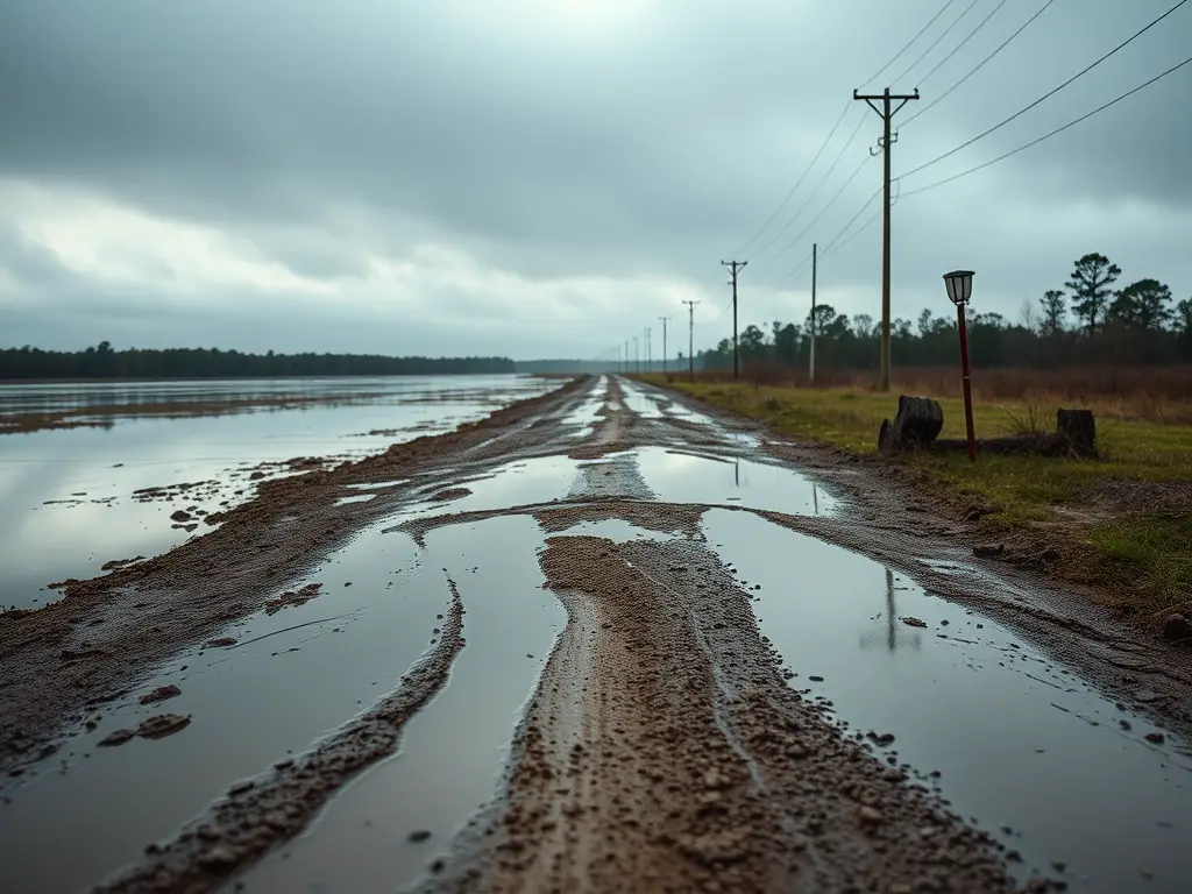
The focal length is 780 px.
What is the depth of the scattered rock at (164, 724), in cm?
385.7
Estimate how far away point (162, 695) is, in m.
4.27
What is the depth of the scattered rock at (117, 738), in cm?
376.2
